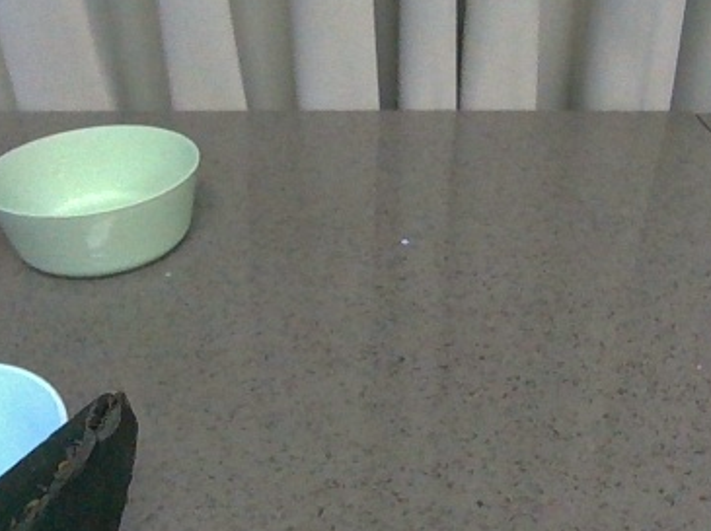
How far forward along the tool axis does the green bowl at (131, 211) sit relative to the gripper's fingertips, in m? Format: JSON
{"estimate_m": 0.269}
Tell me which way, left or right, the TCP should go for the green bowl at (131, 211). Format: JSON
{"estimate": "left"}
